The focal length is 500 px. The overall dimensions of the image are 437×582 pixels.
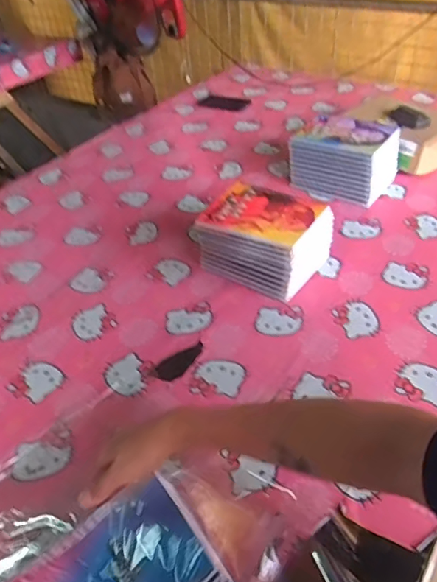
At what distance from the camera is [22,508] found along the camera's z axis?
2.123 ft

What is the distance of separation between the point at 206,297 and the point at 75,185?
0.62 meters

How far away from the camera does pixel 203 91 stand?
1.74 metres

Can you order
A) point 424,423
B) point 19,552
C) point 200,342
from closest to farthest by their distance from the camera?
point 424,423 < point 19,552 < point 200,342

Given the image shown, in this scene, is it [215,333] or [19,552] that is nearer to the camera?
[19,552]

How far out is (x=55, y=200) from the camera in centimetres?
129.2

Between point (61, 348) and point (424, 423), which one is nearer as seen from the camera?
point (424, 423)

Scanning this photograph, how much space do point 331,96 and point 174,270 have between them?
1005mm

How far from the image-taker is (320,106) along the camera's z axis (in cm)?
162.2

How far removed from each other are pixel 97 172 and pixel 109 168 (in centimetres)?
3.3

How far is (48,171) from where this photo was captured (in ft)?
4.58

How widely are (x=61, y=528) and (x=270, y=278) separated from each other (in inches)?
19.90

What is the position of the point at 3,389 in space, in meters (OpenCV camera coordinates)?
(-0.343, 0.158, 0.807)

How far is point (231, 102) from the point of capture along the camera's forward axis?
1.66 m

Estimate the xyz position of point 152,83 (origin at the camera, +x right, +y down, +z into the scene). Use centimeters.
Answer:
(-31.1, -98.9, 241.7)

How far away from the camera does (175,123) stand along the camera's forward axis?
156.3 cm

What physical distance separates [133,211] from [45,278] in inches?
11.03

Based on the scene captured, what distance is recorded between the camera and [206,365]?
31.46 inches

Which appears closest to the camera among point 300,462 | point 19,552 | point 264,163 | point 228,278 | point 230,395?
point 300,462

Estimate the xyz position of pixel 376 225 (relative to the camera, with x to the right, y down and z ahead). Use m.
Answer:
(0.342, -0.142, 1.062)

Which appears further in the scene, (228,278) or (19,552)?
(228,278)

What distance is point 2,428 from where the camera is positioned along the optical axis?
0.75 metres

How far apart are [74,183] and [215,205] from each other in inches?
22.62
